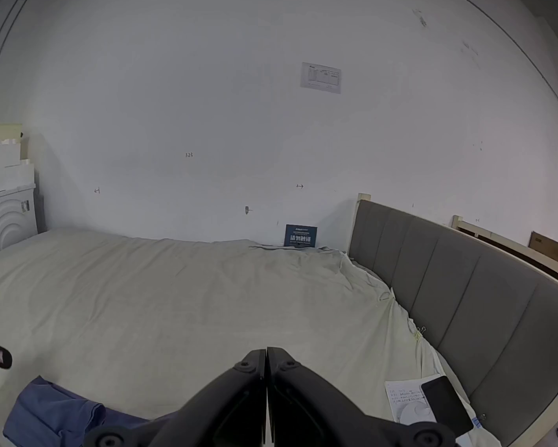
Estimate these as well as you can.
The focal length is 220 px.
Input: Camera-to-surface at <264, 219> range? Answer in cm. Roughly is fine. Tell me briefly.
Output: 123 cm from the camera.
Input: Looking at this photo, would you say the surface at <405, 181> is nearer to the camera than the surface at <147, 354>?
Output: No
Input: How far away from the viewer does the surface at <101, 99> sit? Answer in cm. Roughly is fine. Tell me briefly.
Output: Maybe 99 cm.
Input: What's the length of the vector from the surface at <293, 56> to the surface at <101, 99>? Answer in cm. Roughly is fine. Tell me briefly.
Output: approx 119 cm
